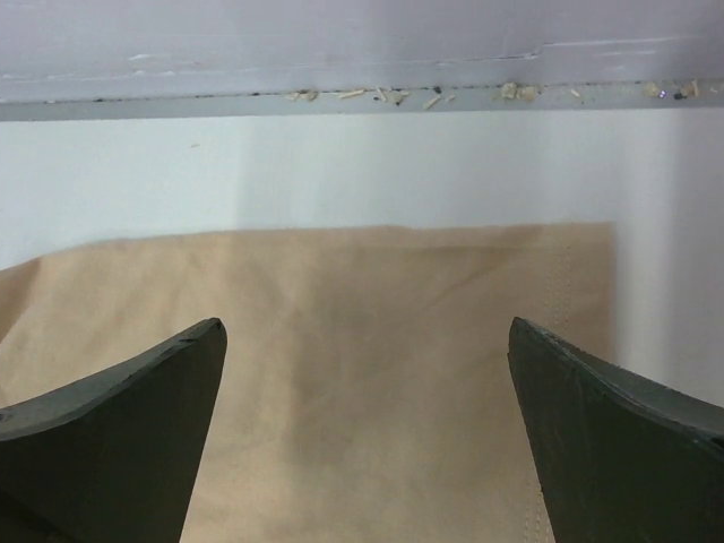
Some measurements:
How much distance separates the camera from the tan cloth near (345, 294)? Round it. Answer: 19cm
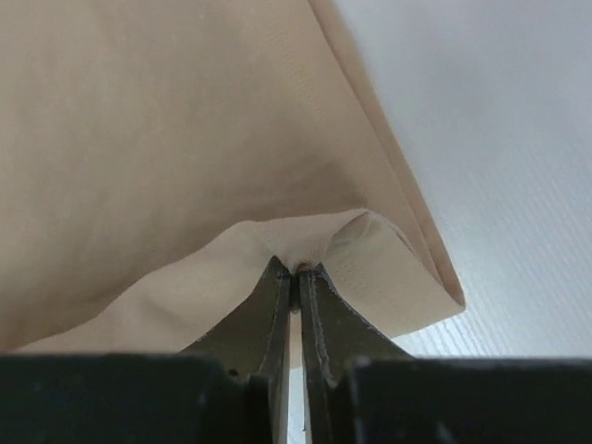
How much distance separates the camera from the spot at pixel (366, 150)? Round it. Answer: 24cm
